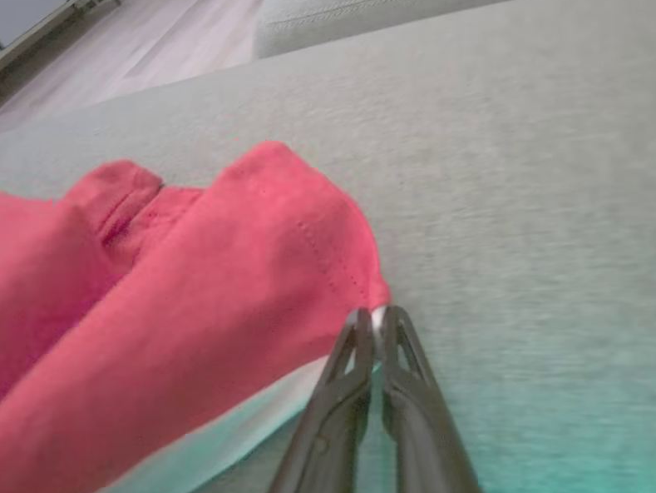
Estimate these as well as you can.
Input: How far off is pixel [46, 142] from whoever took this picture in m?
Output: 0.327
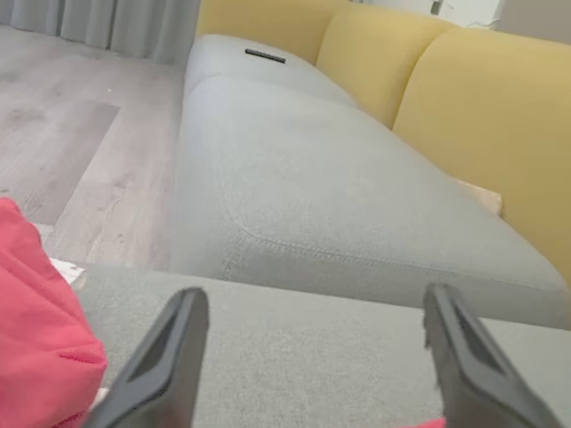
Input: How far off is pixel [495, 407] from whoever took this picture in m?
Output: 0.073
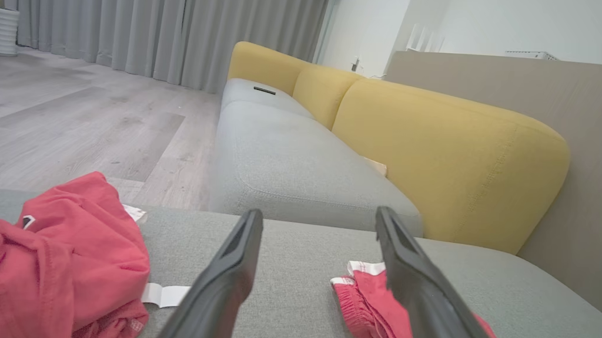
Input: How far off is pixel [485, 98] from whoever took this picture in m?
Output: 1.127
